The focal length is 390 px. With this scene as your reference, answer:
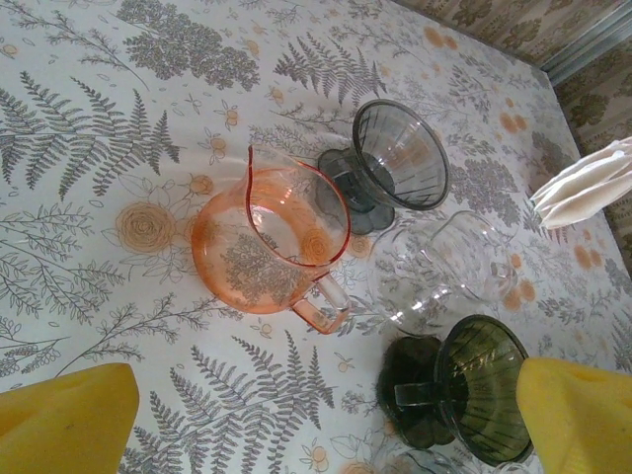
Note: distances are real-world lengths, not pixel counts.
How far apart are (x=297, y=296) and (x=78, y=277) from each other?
145 millimetres

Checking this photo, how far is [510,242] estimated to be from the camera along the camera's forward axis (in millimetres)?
502

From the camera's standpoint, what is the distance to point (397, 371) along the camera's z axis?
12.93 inches

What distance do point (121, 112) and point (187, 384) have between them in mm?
212

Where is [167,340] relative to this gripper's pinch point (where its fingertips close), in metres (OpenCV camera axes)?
(-0.105, 0.035, 0.166)

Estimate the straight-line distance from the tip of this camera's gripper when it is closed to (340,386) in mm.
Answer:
234

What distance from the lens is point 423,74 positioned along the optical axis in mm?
539

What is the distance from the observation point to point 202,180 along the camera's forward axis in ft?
1.028

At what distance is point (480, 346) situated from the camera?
0.320 meters

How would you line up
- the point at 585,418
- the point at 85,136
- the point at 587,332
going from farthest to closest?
the point at 587,332 → the point at 85,136 → the point at 585,418

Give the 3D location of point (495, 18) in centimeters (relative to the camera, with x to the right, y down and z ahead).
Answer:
(31.5, -39.2, 68.1)

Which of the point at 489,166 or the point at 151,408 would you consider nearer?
the point at 151,408

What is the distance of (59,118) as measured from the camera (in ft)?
0.900

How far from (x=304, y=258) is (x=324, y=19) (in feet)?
1.043

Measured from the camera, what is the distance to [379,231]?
1.282 ft

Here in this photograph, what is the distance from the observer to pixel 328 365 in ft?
1.023

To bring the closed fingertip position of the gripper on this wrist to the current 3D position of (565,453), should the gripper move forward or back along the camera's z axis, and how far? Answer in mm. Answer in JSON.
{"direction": "back", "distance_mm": 17}

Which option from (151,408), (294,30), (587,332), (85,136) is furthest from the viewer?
(587,332)

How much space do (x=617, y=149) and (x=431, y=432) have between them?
1.516 feet

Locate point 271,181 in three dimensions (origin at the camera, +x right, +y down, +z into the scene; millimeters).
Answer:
(-35, -41, 281)

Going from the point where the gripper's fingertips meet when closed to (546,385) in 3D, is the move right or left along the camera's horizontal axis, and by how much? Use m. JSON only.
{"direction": "right", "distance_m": 0.047}

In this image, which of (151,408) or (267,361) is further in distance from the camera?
(267,361)

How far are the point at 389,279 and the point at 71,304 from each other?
25.7 cm

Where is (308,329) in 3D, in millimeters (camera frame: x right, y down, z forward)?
(-9, 75, 315)

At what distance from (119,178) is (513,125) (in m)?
0.591

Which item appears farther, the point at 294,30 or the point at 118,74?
the point at 294,30

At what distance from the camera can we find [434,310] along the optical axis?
1.253 feet
